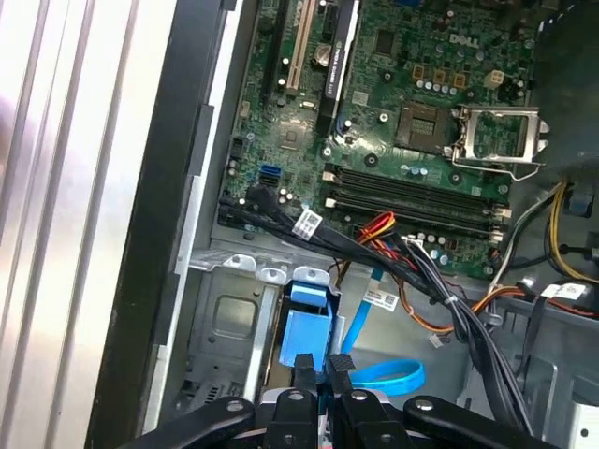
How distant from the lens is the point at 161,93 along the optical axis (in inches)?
6.20

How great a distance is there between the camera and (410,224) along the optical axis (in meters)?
0.311

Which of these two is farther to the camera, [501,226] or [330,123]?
[501,226]

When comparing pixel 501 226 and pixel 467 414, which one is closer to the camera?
pixel 467 414

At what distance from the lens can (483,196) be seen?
320 mm

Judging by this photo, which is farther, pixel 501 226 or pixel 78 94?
pixel 78 94

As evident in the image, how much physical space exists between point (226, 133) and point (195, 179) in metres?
0.147

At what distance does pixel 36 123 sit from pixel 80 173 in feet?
0.197

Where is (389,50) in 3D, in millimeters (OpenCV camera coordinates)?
(80, -154, 320)

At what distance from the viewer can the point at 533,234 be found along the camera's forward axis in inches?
12.89

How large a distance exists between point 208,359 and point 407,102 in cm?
28.2

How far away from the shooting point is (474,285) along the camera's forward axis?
0.325m

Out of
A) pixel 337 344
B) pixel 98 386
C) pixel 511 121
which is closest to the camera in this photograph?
pixel 98 386

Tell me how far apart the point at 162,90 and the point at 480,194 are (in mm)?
272

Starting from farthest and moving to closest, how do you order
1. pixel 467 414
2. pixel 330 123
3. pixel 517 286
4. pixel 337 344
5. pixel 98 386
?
1. pixel 517 286
2. pixel 330 123
3. pixel 337 344
4. pixel 98 386
5. pixel 467 414

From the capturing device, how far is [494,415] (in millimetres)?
213

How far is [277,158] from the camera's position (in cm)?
31.6

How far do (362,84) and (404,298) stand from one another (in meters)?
0.185

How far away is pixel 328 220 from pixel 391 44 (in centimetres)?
16.2

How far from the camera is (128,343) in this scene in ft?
0.510

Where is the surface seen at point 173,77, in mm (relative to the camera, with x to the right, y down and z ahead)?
(-53, -65, 158)

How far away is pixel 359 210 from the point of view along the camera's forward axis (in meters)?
0.295

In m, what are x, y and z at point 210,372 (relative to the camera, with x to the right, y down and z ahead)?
(-0.076, 0.126, 0.323)
